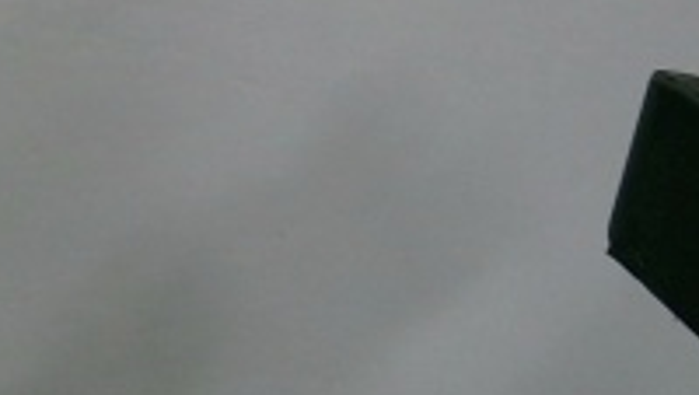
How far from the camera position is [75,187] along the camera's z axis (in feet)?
0.512

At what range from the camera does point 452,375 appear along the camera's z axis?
0.158 metres

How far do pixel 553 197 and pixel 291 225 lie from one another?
57 millimetres

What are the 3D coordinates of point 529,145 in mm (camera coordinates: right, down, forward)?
(39, -12, 179)

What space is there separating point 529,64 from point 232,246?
0.082m

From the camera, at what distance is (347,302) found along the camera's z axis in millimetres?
159

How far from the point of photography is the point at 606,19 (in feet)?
0.640

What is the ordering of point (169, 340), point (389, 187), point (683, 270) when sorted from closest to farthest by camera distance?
point (683, 270), point (169, 340), point (389, 187)

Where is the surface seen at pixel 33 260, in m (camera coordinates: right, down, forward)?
(-0.065, 0.013, 0.149)

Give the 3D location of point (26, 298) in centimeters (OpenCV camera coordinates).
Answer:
(-6.6, 2.1, 14.6)

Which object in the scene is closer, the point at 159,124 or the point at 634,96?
the point at 159,124

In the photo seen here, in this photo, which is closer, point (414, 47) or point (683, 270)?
point (683, 270)

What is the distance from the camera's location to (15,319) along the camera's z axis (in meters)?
0.144

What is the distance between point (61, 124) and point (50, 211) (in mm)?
21

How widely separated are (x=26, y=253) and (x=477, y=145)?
0.101 meters

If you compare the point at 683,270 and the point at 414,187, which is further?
the point at 414,187

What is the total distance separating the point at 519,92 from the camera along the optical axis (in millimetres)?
184

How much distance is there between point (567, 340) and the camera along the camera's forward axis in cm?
16.5

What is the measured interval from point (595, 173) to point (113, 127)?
4.19 inches

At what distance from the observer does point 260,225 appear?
161 mm

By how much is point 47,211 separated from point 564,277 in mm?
109

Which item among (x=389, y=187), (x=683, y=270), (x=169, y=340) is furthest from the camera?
(x=389, y=187)

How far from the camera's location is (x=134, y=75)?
16.8cm
